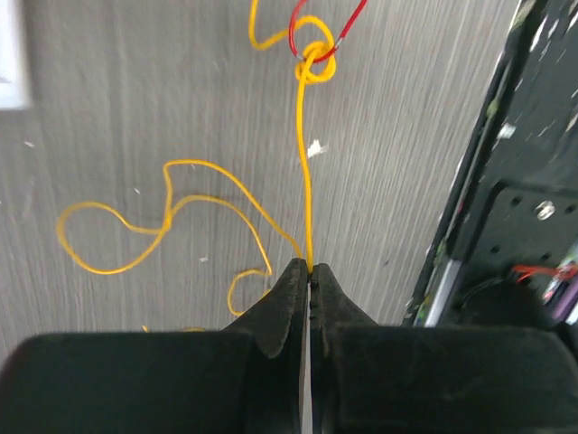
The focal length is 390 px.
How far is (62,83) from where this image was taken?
0.247m

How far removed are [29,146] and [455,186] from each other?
0.952 feet

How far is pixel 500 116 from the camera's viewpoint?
0.242 metres

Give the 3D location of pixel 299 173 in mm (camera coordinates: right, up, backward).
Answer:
(8, 30, -267)

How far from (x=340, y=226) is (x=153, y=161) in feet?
0.450

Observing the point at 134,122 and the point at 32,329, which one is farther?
the point at 32,329

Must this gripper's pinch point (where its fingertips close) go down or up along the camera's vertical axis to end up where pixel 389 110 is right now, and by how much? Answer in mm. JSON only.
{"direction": "up", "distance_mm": 86}

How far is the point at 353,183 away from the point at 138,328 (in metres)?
0.223

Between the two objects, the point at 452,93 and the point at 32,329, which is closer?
the point at 452,93

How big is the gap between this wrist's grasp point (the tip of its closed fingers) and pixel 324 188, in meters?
0.130

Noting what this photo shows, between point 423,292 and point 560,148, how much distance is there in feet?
0.470

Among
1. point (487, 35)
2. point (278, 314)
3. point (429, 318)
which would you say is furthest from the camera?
point (429, 318)

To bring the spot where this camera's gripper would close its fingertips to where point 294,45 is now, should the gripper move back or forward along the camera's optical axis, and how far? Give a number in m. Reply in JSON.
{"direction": "forward", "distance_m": 0.079}

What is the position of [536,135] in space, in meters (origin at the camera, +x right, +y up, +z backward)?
(0.162, 0.054, -0.244)

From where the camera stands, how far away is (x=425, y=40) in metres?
0.224

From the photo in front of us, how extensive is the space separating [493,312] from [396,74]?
174 mm

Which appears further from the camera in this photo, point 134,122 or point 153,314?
point 153,314

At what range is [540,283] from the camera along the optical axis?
28.3 cm

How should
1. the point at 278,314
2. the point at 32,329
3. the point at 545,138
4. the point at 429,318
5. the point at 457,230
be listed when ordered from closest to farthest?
1. the point at 278,314
2. the point at 545,138
3. the point at 457,230
4. the point at 429,318
5. the point at 32,329

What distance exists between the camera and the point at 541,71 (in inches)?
8.93

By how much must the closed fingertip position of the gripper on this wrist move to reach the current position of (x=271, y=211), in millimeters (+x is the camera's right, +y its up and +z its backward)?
(-19, 23, -133)

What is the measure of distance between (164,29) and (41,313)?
257 millimetres

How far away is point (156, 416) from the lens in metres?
0.031

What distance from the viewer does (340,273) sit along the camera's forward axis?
305 mm

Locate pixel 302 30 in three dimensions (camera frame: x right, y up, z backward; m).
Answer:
(0.008, 0.108, -0.225)

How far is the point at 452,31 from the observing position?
0.723ft

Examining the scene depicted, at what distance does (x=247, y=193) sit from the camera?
0.906 feet
